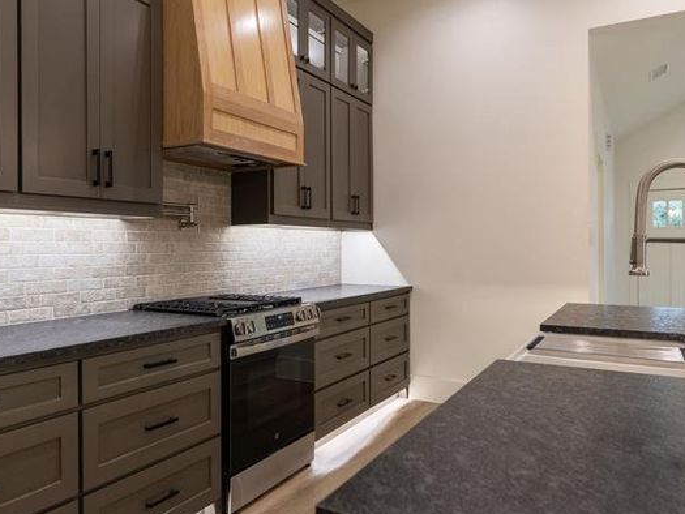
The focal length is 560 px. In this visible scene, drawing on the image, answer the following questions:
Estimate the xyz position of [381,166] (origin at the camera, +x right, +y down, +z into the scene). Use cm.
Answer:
(31, -76, 470)

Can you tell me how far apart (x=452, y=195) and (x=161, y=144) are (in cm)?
253

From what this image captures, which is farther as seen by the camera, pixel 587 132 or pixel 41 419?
pixel 587 132

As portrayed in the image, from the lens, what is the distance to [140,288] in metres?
2.84

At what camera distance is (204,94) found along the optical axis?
8.14 feet

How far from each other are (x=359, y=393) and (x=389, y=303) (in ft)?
2.46

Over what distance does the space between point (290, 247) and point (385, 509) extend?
352 cm

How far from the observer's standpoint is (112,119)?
2.31m

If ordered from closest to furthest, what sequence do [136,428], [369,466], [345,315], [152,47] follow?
[369,466]
[136,428]
[152,47]
[345,315]

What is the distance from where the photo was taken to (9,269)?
7.27 ft

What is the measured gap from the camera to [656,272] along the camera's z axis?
797 centimetres

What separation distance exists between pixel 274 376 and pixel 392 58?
2975 mm

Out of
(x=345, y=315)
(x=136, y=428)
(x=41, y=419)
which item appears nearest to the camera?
(x=41, y=419)

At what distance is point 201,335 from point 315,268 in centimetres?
215

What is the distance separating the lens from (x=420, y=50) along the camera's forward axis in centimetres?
450

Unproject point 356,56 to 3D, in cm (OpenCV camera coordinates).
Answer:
(10, -158, 438)

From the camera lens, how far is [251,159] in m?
3.05

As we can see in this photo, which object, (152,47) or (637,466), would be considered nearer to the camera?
(637,466)

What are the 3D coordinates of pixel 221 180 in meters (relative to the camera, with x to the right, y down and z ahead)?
(-0.77, -0.48, 3.42)

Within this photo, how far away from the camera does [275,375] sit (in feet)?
9.26

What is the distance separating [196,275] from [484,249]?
2.22 m

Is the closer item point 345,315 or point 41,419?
point 41,419

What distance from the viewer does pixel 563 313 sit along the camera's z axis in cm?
251
